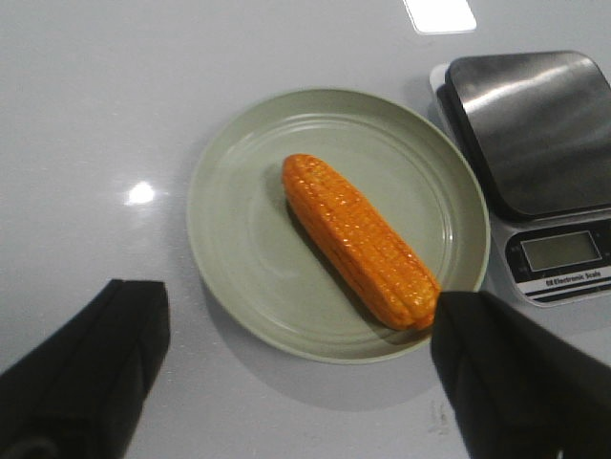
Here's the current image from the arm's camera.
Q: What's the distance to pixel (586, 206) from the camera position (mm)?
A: 320mm
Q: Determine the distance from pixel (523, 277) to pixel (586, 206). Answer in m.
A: 0.071m
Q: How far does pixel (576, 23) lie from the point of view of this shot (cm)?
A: 46.7cm
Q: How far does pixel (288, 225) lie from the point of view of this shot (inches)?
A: 12.4in
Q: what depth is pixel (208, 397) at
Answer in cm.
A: 26.6cm
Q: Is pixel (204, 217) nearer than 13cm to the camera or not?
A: no
